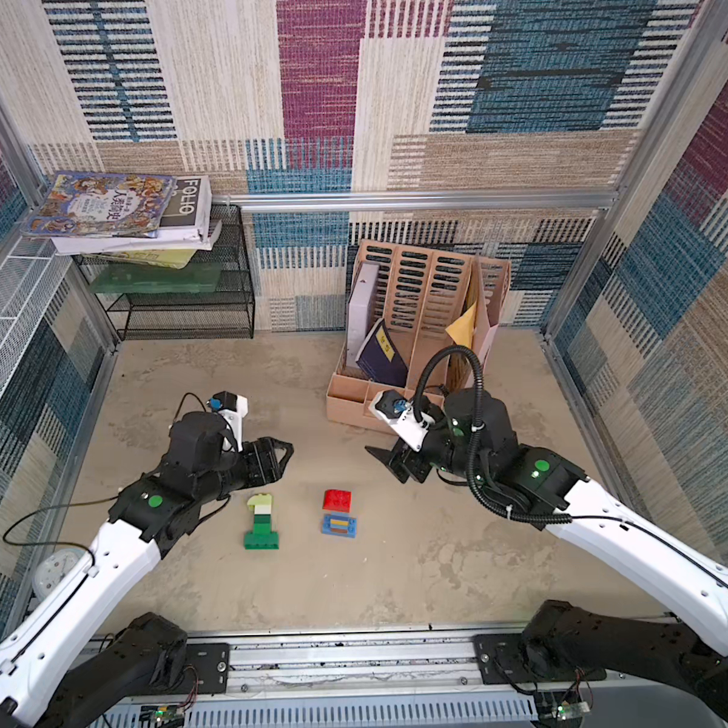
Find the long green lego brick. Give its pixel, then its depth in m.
(253, 541), 0.866 m
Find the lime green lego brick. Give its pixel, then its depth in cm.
(255, 500), 90.9 cm
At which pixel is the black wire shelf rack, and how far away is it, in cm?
(147, 299), 116.9 cm
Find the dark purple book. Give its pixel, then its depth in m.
(380, 358), 1.043 m
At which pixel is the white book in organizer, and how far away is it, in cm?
(363, 301), 99.7 cm
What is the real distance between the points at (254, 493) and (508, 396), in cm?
63.8
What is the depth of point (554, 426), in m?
1.047
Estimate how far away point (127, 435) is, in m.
1.039
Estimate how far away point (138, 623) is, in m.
0.663
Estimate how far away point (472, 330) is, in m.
0.889
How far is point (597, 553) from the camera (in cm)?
48.7
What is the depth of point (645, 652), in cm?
51.9
